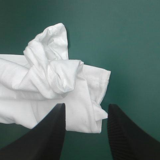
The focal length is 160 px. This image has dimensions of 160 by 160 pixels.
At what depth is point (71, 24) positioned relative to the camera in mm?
281

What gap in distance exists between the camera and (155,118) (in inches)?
10.47

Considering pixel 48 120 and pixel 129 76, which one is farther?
pixel 129 76

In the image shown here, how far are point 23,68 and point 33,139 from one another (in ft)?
0.688

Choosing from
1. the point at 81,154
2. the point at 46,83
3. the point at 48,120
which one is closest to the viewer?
the point at 48,120

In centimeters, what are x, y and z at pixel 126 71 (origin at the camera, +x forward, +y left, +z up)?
(27.0, -7.7, 1.5)

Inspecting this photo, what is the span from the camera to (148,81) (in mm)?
265

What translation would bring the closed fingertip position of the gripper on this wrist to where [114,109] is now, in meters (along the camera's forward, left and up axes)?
(-0.016, -0.017, 0.007)

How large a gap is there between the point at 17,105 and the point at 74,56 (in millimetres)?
130

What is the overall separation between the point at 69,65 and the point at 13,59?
116 mm

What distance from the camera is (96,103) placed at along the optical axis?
0.894 feet

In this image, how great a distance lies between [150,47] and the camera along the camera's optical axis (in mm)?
262

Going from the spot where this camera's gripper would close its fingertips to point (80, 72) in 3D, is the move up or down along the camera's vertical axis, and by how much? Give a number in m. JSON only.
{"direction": "up", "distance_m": 0.038}

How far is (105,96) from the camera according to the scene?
0.911ft

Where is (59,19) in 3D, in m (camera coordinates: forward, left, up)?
(0.284, 0.036, 0.106)

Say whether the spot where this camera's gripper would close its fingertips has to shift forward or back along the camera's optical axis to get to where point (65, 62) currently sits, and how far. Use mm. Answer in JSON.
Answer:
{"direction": "forward", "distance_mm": 125}

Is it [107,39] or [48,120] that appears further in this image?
[107,39]

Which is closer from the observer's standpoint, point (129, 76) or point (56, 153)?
point (56, 153)

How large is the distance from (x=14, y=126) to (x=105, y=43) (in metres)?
0.219

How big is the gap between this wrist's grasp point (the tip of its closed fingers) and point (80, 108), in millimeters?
146

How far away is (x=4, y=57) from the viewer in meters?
0.297

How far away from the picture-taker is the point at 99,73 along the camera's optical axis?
0.881 ft

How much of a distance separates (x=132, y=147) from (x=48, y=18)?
26.7 cm

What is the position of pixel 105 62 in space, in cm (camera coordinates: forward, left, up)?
(27.5, -4.3, 3.0)

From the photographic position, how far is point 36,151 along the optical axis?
0.216 feet

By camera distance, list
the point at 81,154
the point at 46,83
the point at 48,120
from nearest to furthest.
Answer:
the point at 48,120 → the point at 46,83 → the point at 81,154

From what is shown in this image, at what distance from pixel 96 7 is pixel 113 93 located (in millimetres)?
148
